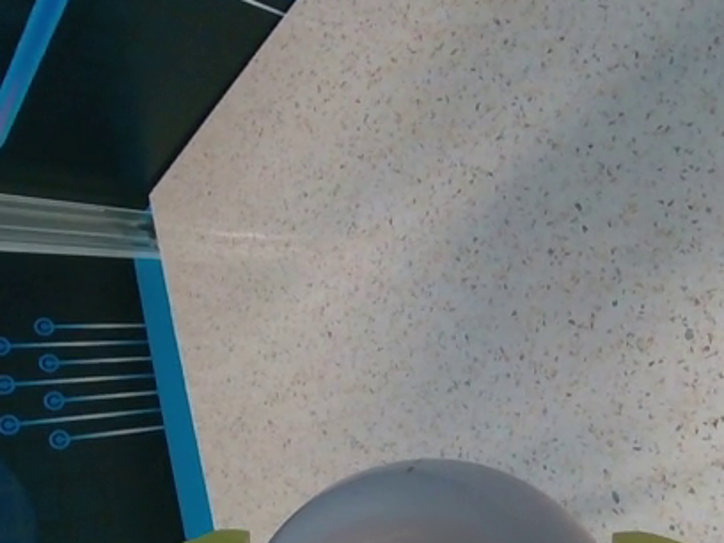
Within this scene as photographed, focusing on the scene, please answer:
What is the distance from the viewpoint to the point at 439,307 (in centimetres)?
40.8

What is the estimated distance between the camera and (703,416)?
0.927 ft

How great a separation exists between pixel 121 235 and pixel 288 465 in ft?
1.16

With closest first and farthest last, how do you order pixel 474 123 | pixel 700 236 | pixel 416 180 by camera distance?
pixel 700 236
pixel 474 123
pixel 416 180

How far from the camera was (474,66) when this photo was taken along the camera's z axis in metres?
0.40

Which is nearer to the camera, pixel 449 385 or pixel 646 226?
pixel 646 226

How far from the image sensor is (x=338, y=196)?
0.49m

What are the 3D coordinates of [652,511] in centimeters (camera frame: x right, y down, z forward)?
(13.1, 10.9, 29.7)

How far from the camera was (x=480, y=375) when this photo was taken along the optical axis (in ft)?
1.25

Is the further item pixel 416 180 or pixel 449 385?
pixel 416 180

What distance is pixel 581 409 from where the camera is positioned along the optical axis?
33.0 cm

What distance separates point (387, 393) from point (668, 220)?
8.20 inches

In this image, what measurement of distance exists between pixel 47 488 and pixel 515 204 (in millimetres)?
490

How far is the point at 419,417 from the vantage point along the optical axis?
41.6 cm

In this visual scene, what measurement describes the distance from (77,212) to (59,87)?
0.577 feet

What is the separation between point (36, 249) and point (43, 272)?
23 millimetres

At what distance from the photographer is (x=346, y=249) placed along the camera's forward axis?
0.48 metres

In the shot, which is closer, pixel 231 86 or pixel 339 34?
pixel 339 34

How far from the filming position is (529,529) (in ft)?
0.24

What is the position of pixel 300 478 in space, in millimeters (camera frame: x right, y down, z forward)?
(-44, 152, 508)

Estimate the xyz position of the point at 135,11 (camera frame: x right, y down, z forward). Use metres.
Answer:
(-0.160, -0.185, 0.524)

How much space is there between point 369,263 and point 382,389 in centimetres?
8.3

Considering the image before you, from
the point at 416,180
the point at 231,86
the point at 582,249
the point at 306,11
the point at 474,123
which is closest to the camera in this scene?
the point at 582,249
